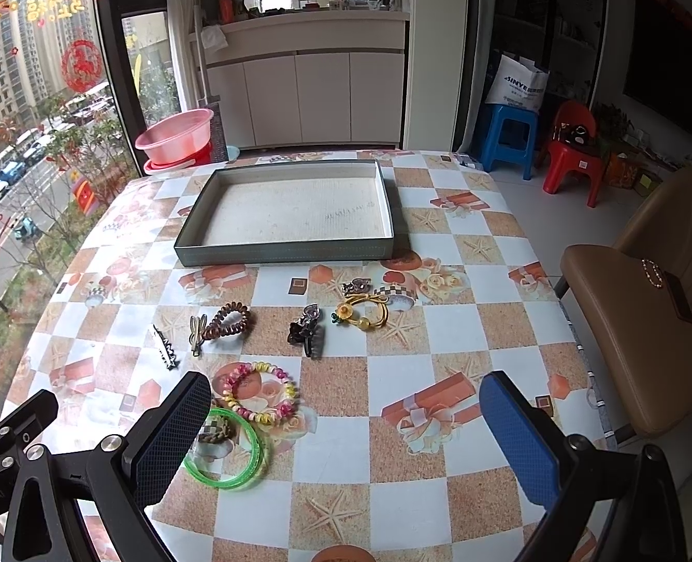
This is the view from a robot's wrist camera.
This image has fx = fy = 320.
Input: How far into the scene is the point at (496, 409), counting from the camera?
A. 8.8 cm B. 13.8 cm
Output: A.
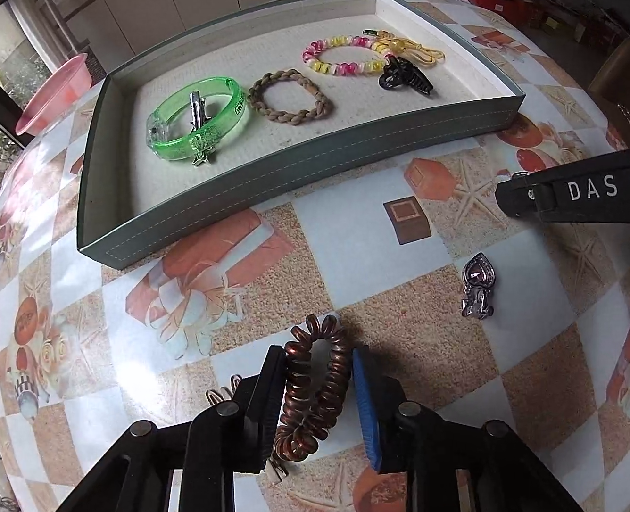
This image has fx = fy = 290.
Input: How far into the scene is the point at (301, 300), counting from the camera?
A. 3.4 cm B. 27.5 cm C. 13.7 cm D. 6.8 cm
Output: C.
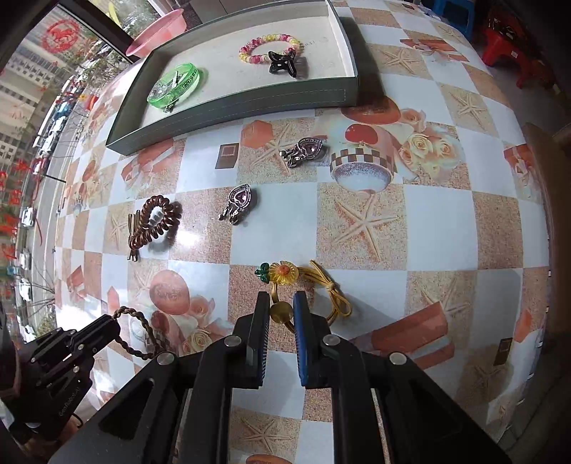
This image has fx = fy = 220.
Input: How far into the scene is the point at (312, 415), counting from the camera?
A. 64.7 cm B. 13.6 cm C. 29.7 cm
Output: B.
